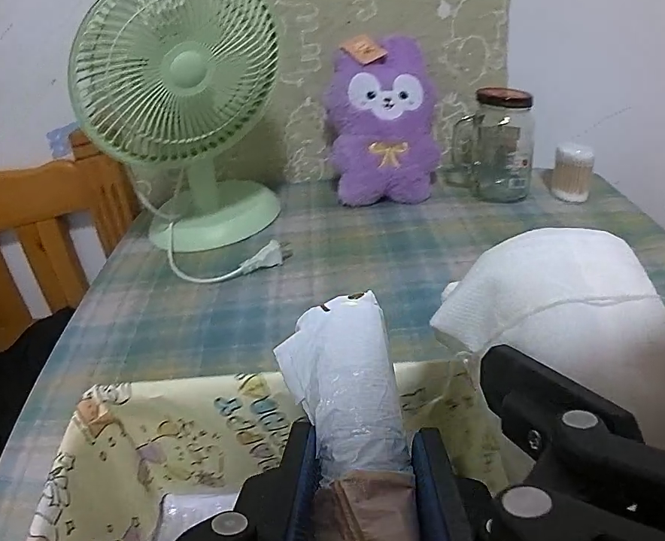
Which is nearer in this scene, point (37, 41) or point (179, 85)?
point (179, 85)

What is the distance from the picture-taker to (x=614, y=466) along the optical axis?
0.059 m

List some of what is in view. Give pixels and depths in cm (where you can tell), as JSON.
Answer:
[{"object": "purple plush toy", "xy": [383, 123], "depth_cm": 53.7}, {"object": "yellow cartoon-print fabric box", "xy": [144, 439], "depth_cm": 21.6}, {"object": "cotton-swab tub", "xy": [573, 172], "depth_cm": 54.9}, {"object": "glass jar", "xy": [503, 146]}, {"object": "green fan", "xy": [178, 93], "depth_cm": 39.0}]

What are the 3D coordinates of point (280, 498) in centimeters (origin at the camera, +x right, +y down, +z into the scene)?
(-1.0, 4.2, 7.9)

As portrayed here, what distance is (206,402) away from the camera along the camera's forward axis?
20.2cm

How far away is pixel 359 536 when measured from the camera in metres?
0.083

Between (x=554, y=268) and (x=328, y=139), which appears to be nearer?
(x=554, y=268)

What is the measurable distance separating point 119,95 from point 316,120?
12.19 inches

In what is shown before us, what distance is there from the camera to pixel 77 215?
663mm

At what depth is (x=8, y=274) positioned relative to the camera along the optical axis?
70.3 centimetres

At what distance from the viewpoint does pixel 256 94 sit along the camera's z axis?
45.2 cm

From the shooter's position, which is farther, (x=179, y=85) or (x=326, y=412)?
(x=179, y=85)

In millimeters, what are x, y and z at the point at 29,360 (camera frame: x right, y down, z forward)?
(-555, 148, 702)

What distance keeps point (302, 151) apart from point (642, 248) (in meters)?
0.469

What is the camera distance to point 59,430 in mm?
305

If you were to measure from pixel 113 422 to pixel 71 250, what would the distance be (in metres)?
0.596

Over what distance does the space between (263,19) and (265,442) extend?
388 mm

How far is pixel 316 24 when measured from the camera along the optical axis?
0.557 metres
